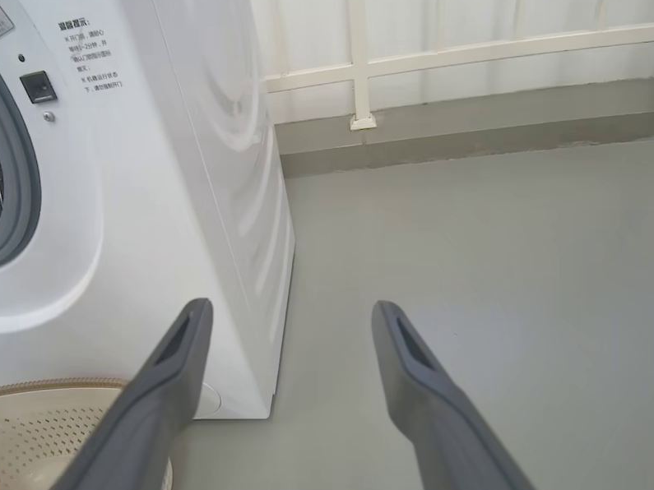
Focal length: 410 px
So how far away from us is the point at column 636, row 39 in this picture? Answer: 895 mm.
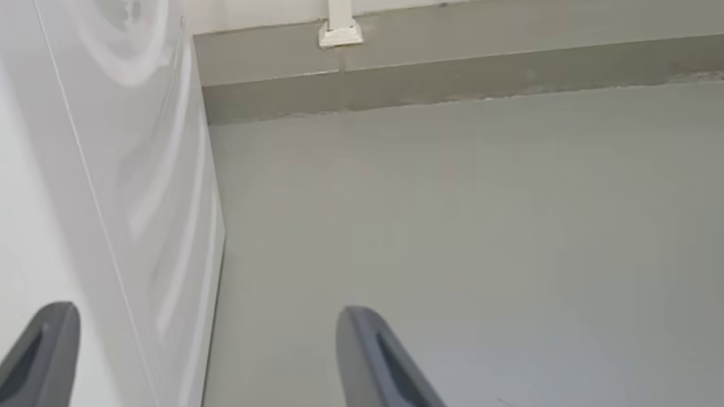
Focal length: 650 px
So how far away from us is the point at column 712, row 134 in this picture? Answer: 837 mm.
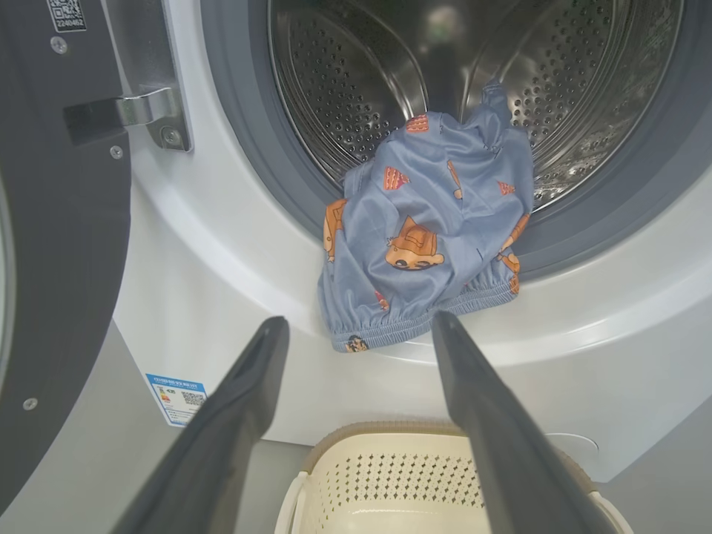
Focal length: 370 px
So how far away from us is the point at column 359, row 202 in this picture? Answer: 260 mm.
